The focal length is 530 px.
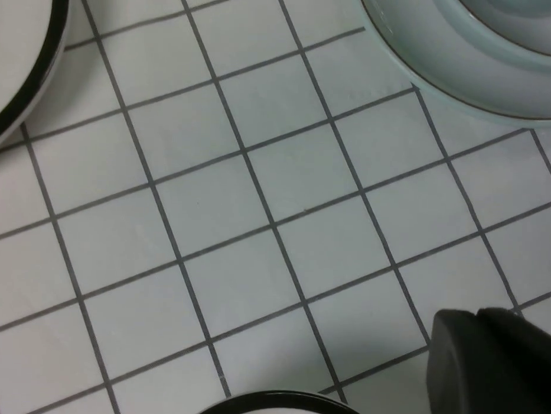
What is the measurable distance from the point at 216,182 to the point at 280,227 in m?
0.038

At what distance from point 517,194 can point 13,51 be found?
256mm

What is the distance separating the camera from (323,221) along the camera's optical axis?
0.854ft

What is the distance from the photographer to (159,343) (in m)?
0.241

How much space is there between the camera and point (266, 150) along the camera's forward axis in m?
0.265

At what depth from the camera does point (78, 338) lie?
238 millimetres

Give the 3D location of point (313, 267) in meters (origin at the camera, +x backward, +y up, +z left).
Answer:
(-0.255, -0.029, -0.018)

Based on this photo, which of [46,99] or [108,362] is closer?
[108,362]

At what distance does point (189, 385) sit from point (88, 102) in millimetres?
143

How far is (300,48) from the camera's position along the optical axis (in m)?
0.279

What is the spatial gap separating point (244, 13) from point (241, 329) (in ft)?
0.527

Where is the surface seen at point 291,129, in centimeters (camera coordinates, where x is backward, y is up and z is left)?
(-26.9, 3.9, -0.8)

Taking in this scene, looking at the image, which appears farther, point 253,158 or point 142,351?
point 253,158

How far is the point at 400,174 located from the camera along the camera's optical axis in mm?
269

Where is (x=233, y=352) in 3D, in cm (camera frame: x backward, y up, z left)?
(-24.3, -6.7, 1.9)

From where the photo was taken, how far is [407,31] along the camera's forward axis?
27.2 cm

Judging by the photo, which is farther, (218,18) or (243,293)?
(218,18)

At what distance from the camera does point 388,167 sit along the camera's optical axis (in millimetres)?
269

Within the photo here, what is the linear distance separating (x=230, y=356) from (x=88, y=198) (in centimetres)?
10.0

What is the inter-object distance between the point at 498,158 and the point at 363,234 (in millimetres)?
82

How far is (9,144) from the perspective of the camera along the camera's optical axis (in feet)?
0.831
